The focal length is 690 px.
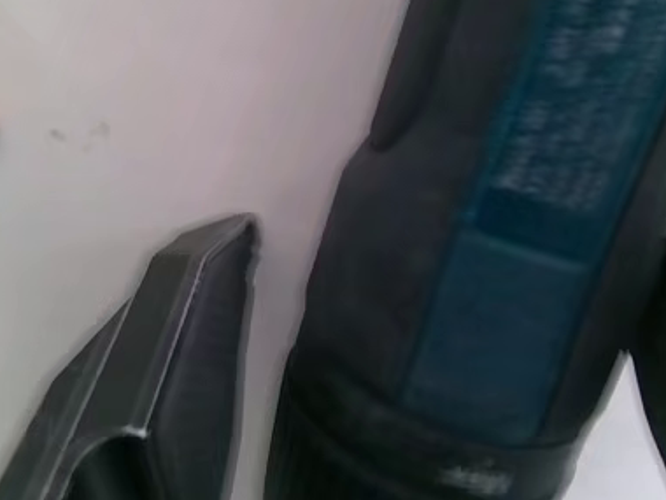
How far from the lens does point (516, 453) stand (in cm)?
7.6

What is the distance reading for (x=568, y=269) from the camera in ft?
0.22

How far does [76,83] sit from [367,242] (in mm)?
55

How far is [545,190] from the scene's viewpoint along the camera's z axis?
65 mm

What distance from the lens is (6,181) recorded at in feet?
0.36

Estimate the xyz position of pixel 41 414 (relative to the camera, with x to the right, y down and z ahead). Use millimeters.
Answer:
(-26, 15, 66)

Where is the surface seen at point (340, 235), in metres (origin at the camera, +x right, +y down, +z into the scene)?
(0.001, -0.002, 0.082)

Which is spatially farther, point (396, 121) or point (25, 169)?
point (25, 169)

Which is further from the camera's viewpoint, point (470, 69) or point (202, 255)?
point (202, 255)

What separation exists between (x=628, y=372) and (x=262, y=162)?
0.06 metres

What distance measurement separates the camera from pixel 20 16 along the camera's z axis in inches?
3.99

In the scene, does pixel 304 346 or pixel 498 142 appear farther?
pixel 304 346

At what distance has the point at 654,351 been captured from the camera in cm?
8.5

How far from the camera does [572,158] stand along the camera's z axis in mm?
64

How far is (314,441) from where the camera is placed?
0.08 metres

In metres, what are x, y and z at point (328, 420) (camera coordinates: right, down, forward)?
(0.000, 0.019, 0.081)

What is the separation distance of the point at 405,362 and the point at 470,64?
3.2 centimetres

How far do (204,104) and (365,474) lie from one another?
5.5cm

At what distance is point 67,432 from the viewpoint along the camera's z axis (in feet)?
0.21
